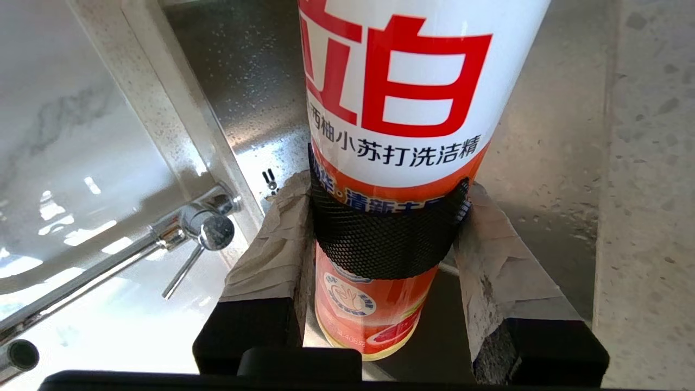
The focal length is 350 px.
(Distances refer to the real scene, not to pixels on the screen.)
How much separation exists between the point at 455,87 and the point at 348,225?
0.050m

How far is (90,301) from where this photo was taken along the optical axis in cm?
46.2

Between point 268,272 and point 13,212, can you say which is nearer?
point 268,272

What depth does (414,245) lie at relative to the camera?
0.345 feet

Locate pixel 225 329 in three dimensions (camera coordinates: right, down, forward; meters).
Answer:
(-0.027, 0.029, 0.077)

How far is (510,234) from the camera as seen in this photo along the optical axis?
0.104 metres

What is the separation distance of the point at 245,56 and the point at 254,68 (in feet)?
0.055

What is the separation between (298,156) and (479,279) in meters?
0.420

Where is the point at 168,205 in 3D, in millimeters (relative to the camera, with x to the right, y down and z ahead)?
(-254, 9, 493)

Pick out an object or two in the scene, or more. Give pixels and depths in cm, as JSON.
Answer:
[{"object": "glossy orange-and-white detergent bottle", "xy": [396, 108], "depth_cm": 7.5}]

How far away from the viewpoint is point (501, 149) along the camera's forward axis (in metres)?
0.410

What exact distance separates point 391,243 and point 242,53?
0.389 m

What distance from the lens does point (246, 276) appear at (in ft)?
0.293

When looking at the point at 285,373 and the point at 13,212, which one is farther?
the point at 13,212

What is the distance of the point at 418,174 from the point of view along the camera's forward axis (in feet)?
0.287

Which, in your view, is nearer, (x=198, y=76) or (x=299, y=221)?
(x=299, y=221)

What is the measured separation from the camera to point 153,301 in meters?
0.514

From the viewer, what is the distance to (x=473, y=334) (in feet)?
0.329
